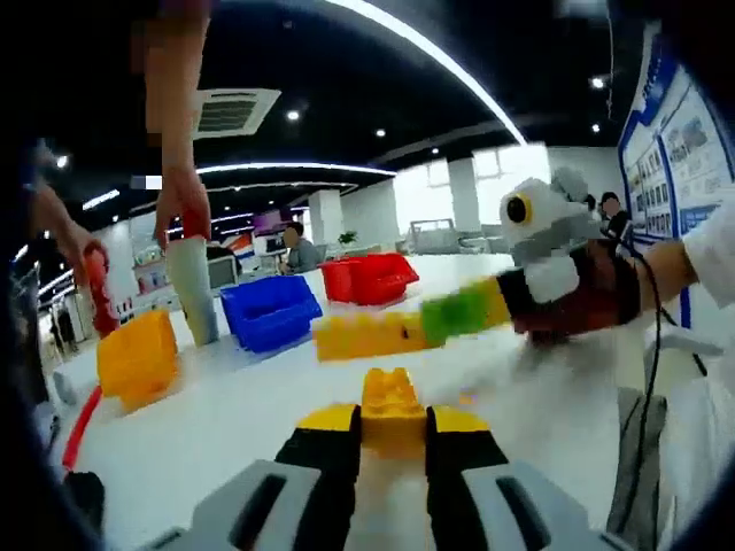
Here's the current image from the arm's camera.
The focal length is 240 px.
**Estimate depth: the point at 409,191. I need it in centimeters. Roughly is fine. Digits only.**
525

**From where this photo was taken, how far away is the point at 203,172? I need it in centimeters. Roughly is fine. Digits only.**
293

**The point at 284,164 — depth? I need it in centimeters. Roughly is fine. Digits only.**
353

**Camera-wise, the point at 280,433 or the point at 547,149, which is closer?**
point at 280,433

